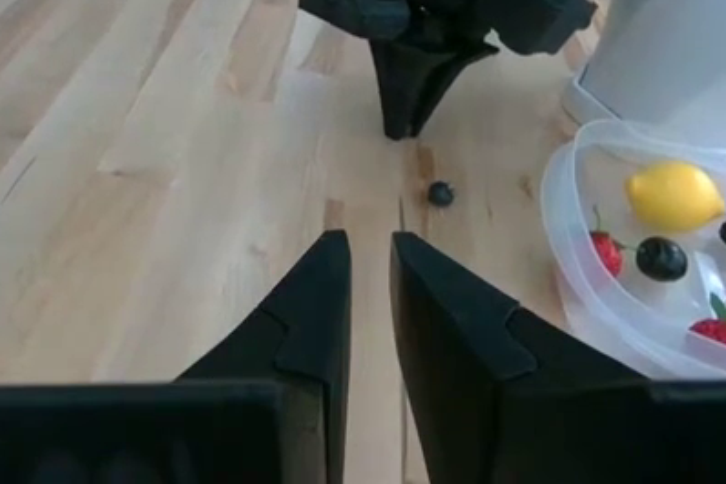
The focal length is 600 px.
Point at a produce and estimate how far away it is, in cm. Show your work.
Position in the image: (672, 192)
Opposite edges: (636, 215), (711, 177)
Size in pixels = sqrt((711 - 636)**2 + (215 - 177)**2) = 84 px
Real size ~ 4.8 cm
Distance from the camera = focal length * real size / size in pixels = 600 * 4.8 / 84 = 34.3 cm
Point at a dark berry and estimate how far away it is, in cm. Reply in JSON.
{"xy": [661, 258], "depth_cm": 32.0}
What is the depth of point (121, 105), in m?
0.380
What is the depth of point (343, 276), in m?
0.085
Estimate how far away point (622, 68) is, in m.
0.411
